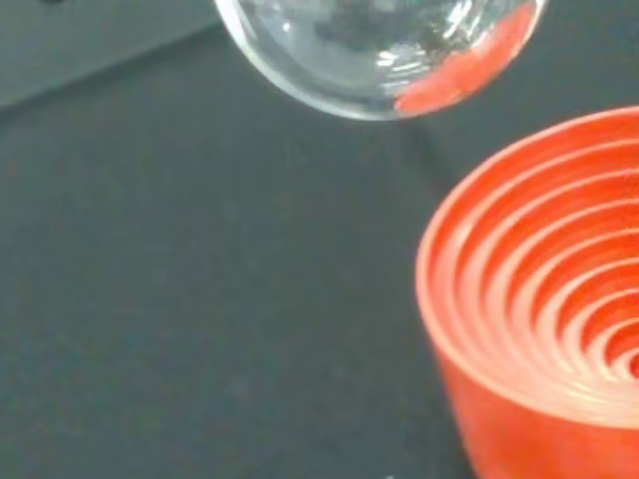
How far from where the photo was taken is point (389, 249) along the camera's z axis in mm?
323

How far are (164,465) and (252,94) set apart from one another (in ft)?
0.545

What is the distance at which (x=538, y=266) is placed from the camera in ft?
0.846

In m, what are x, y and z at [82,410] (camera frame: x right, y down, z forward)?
(-0.068, 0.049, 0.306)

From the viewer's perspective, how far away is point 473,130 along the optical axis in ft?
1.165

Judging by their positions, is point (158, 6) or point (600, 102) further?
point (158, 6)

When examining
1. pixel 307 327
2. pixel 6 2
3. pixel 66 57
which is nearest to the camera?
pixel 307 327

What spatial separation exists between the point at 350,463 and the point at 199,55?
0.216 m

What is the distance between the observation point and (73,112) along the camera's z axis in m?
0.426

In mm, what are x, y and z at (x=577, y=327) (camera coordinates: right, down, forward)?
(60, 21, 255)

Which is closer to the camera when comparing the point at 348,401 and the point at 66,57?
the point at 348,401

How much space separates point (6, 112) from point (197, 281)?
15.2cm

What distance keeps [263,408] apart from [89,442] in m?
0.050

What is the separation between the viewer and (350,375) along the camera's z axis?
291 mm

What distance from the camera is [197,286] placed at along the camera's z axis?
1.093 ft

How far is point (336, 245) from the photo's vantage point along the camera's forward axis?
331 mm

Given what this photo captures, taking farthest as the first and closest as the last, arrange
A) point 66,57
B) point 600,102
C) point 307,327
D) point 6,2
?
1. point 6,2
2. point 66,57
3. point 600,102
4. point 307,327

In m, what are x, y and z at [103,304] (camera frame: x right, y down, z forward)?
(-0.068, 0.020, 0.338)

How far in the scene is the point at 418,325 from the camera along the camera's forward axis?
0.298 m

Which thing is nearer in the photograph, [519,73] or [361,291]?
[361,291]

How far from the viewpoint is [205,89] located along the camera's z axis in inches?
16.29

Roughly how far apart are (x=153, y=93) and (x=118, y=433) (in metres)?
0.167
